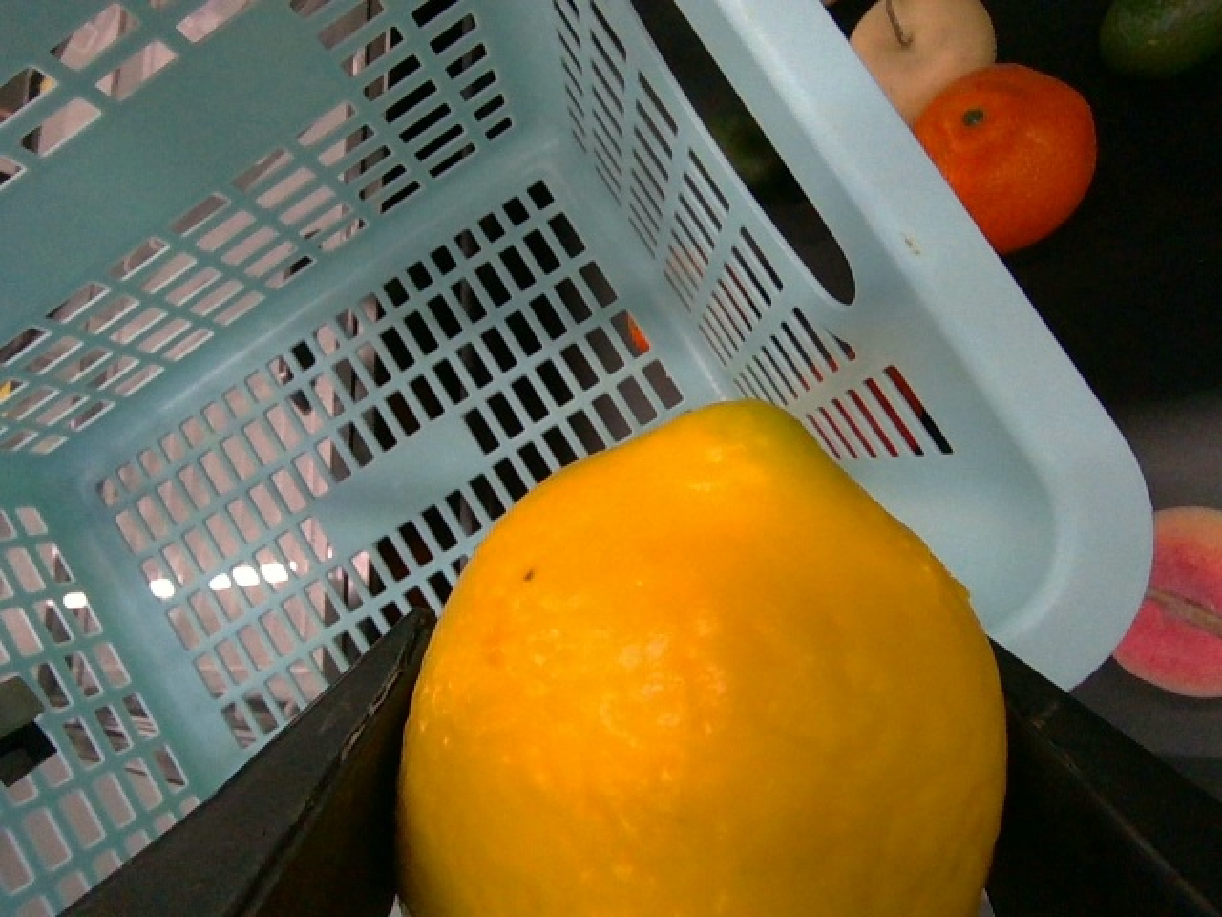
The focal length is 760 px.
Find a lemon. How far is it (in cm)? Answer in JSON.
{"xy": [707, 688], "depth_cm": 6.3}
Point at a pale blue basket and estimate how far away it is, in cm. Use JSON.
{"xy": [917, 287], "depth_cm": 14.8}
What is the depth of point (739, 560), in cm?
6.8
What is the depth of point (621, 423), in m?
0.347
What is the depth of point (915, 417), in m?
0.176
